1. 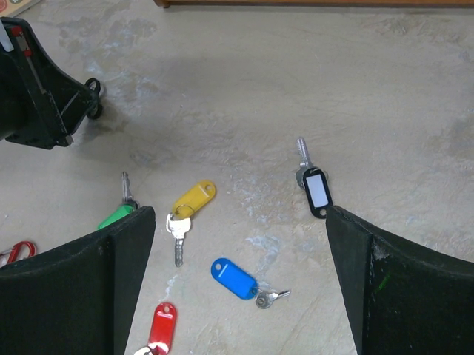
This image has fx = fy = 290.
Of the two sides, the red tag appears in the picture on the left.
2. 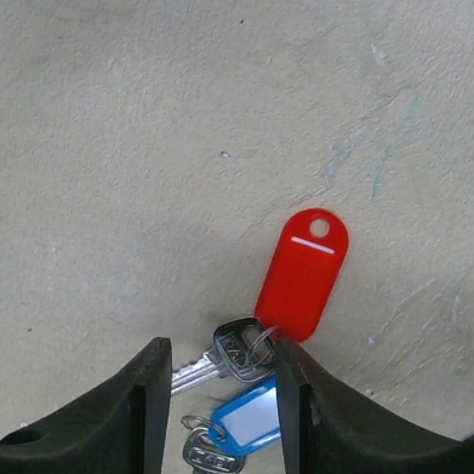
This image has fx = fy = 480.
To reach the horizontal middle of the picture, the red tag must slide left.
